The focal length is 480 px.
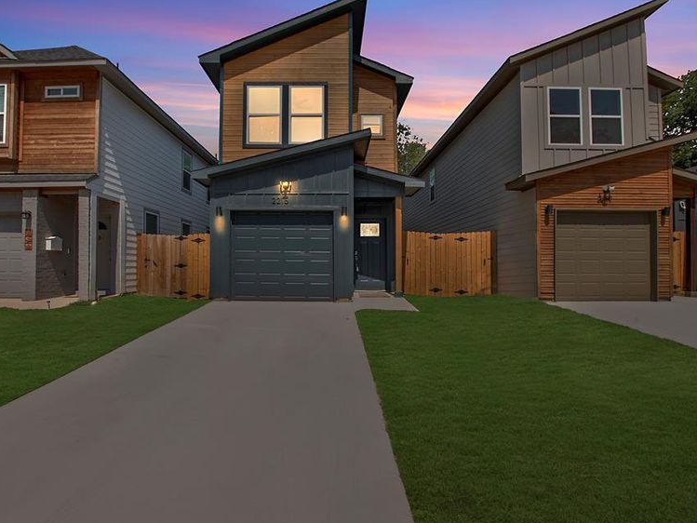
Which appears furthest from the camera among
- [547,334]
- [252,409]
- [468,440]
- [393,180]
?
[393,180]

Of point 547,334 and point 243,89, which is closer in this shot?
point 547,334

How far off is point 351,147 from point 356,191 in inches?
51.6

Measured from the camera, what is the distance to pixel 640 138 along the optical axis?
1415cm

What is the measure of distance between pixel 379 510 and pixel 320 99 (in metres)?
13.6

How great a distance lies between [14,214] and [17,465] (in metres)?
12.3

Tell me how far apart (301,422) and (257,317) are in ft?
20.2

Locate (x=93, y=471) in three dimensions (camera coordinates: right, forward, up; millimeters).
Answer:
(-1831, 3446, -1506)

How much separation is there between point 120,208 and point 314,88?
711 cm

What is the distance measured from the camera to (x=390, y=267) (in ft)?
48.8

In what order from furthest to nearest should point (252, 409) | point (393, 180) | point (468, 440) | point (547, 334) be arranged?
point (393, 180), point (547, 334), point (252, 409), point (468, 440)

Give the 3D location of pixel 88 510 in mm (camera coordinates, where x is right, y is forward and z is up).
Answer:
(-1591, 2942, -1523)

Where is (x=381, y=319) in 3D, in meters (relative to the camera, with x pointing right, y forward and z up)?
(0.68, 10.18, -1.21)

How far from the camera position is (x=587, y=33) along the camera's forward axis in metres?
14.0

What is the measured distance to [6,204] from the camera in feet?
43.2

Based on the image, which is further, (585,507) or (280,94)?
(280,94)

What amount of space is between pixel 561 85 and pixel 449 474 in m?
13.8

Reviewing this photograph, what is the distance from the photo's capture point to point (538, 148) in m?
14.1

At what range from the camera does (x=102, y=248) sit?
50.5 feet

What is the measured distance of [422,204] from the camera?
27332 millimetres

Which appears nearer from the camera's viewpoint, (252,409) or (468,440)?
(468,440)

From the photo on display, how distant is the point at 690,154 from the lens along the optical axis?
39.9 meters

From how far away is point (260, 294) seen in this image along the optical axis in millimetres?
13212
